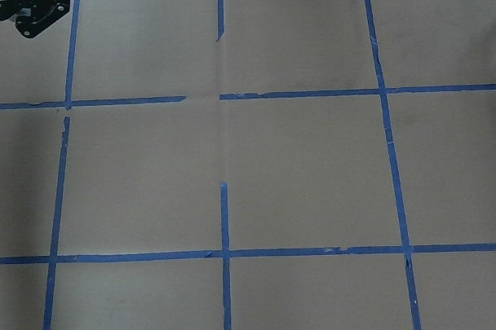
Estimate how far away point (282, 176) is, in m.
0.829
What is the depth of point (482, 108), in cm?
85.2
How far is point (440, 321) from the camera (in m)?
0.738
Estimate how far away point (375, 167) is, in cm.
82.6
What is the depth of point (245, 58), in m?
0.907
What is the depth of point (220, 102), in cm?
87.8
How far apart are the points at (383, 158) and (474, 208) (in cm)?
13.8
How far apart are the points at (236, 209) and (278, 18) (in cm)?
33.0
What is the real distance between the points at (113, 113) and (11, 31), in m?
0.243
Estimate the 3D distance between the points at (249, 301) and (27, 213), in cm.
34.1
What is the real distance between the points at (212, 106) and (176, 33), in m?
0.147
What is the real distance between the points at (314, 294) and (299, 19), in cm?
43.4
